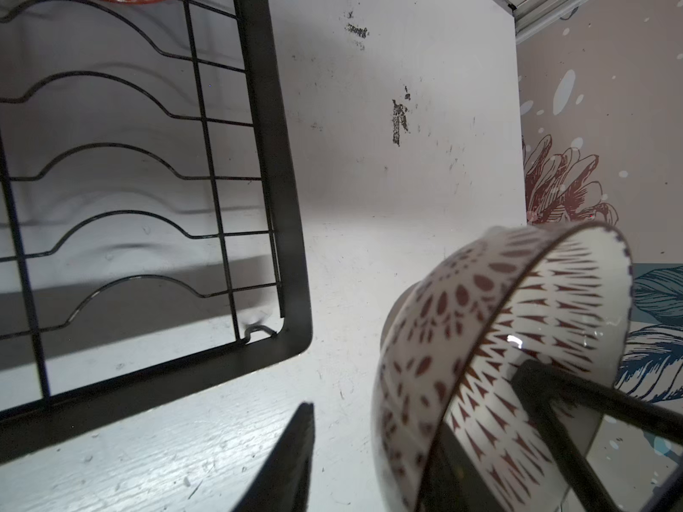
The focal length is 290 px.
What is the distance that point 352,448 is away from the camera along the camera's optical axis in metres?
0.275

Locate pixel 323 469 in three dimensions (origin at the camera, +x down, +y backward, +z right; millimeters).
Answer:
(176, -259, -14)

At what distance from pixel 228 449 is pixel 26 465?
0.103 m

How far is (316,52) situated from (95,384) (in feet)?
0.937

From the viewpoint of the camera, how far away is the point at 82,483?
0.594 ft

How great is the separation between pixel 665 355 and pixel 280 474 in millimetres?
578

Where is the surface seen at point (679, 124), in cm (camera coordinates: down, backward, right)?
(-16.6, -34.7, 45.8)

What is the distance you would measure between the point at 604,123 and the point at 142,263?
2.029 ft

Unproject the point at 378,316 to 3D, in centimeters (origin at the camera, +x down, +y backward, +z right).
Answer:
(5.8, -29.5, 4.0)

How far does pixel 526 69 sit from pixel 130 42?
61.6 cm

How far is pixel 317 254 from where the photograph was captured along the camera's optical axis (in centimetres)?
26.1

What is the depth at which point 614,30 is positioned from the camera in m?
0.398

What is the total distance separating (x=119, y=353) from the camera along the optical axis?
190 mm

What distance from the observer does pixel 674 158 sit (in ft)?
1.160

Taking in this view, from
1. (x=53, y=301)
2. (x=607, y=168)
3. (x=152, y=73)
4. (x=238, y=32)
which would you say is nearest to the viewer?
(x=53, y=301)

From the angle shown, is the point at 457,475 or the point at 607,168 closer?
the point at 457,475

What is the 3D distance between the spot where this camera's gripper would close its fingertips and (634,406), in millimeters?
102

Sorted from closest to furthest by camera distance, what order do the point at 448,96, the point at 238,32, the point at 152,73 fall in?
the point at 152,73 → the point at 238,32 → the point at 448,96

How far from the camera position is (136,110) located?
193 millimetres

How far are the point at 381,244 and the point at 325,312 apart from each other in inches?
3.49

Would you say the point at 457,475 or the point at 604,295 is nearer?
the point at 457,475

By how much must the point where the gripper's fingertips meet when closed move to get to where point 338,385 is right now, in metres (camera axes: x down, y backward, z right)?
(0.063, -0.174, -0.008)

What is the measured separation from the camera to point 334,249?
0.884ft

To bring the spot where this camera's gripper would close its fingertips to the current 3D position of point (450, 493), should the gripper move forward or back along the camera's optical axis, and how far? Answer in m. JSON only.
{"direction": "back", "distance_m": 0.033}

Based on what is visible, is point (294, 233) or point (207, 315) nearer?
point (294, 233)

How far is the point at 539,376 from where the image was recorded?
0.410ft

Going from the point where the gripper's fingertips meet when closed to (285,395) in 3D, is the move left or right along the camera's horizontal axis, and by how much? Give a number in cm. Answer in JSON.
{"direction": "left", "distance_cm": 5.2}
